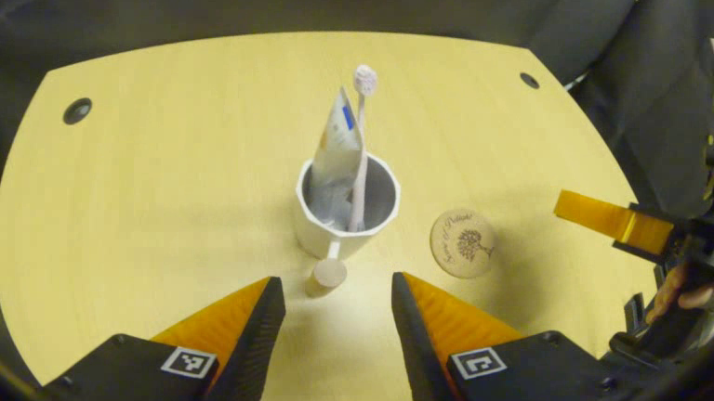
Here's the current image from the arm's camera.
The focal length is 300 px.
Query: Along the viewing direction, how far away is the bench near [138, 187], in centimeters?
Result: 30.3
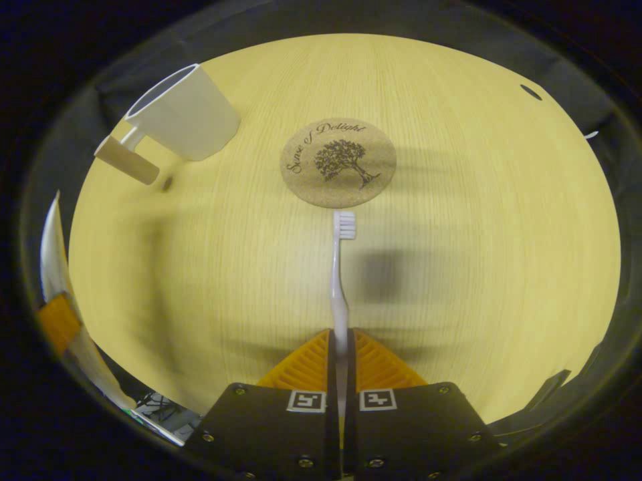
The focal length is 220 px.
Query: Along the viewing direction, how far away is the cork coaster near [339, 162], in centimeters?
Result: 16.1
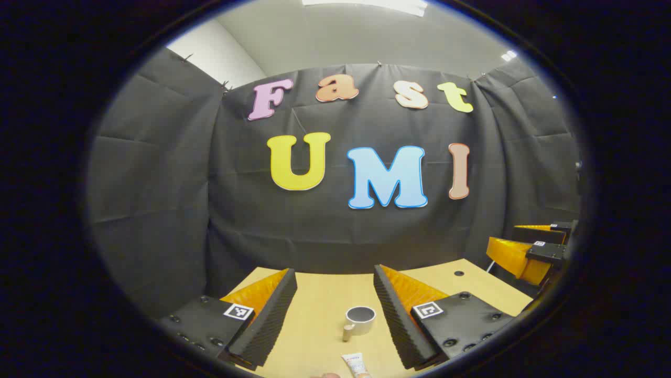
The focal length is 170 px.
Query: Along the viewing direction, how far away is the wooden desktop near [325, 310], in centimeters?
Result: 45.1
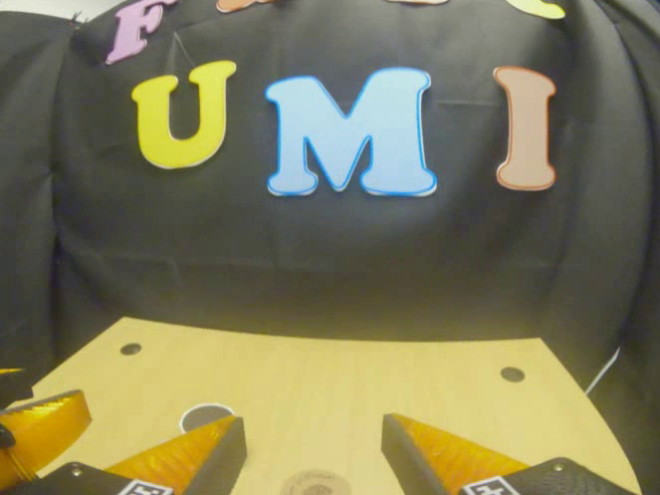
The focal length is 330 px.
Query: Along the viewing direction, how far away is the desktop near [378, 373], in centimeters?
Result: 56.9
